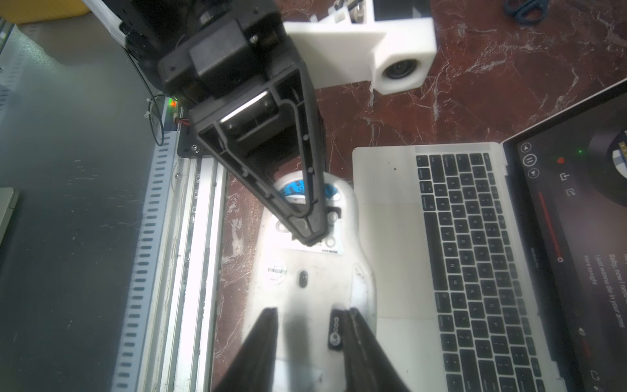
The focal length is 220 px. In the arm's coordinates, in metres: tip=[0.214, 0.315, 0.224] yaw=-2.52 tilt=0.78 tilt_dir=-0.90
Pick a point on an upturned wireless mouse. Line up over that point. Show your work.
Upturned wireless mouse: pixel (305, 291)
Where the gripper would land: (310, 314)
Error right in the image ≈ -0.002 m
Error up in the image ≈ 0.009 m
Image right, in the arm's axes = (cos(yaw), sin(yaw)) = (cos(-2.52), sin(-2.52)) = (-0.813, -0.582)
Image up, in the arm's axes = (-sin(yaw), cos(yaw)) = (0.582, -0.813)
Move = error right × image right + error up × image up = -0.002 × (-0.813, -0.582) + 0.009 × (0.582, -0.813) = (0.007, -0.006) m
Target = tip + move = (0.214, 0.315) + (0.007, -0.006) = (0.221, 0.309) m
Length of the move = √(0.007² + (-0.006)²) = 0.009 m
Lined up to begin with (within 0.02 m)? 0.009 < 0.02, so yes
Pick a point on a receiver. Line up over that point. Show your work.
Receiver: pixel (335, 334)
Where the gripper would land: (310, 314)
Error right in the image ≈ 0.011 m
Error up in the image ≈ -0.007 m
Image right, in the arm's axes = (cos(yaw), sin(yaw)) = (cos(-2.52), sin(-2.52)) = (-0.813, -0.582)
Image up, in the arm's axes = (-sin(yaw), cos(yaw)) = (0.582, -0.813)
Move = error right × image right + error up × image up = 0.011 × (-0.813, -0.582) + (-0.007) × (0.582, -0.813) = (-0.013, -0.001) m
Target = tip + move = (0.214, 0.315) + (-0.013, -0.001) = (0.201, 0.314) m
Length of the move = √((-0.013)² + (-0.001)²) = 0.013 m
Lined up to begin with (within 0.02 m)? 0.013 < 0.02, so yes
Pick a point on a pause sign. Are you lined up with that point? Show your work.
Pause sign: pixel (530, 159)
Where the gripper would land: (310, 314)
Error right in the image ≈ 0.277 m
Error up in the image ≈ 0.146 m
Image right, in the arm's axes = (cos(yaw), sin(yaw)) = (cos(-2.52), sin(-2.52)) = (-0.813, -0.582)
Image up, in the arm's axes = (-sin(yaw), cos(yaw)) = (0.582, -0.813)
Move = error right × image right + error up × image up = 0.277 × (-0.813, -0.582) + 0.146 × (0.582, -0.813) = (-0.140, -0.280) m
Target = tip + move = (0.214, 0.315) + (-0.140, -0.280) = (0.074, 0.035) m
Length of the move = √((-0.140)² + (-0.280)²) = 0.313 m
Lined up (within 0.02 m)? 0.313 ≥ 0.02, so no
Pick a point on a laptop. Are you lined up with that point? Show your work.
Laptop: pixel (390, 176)
Where the gripper would land: (310, 314)
Error right in the image ≈ 0.110 m
Error up in the image ≈ 0.141 m
Image right, in the arm's axes = (cos(yaw), sin(yaw)) = (cos(-2.52), sin(-2.52)) = (-0.813, -0.582)
Image up, in the arm's axes = (-sin(yaw), cos(yaw)) = (0.582, -0.813)
Move = error right × image right + error up × image up = 0.110 × (-0.813, -0.582) + 0.141 × (0.582, -0.813) = (-0.007, -0.179) m
Target = tip + move = (0.214, 0.315) + (-0.007, -0.179) = (0.207, 0.136) m
Length of the move = √((-0.007)² + (-0.179)²) = 0.179 m
Lined up (within 0.02 m)? 0.179 ≥ 0.02, so no
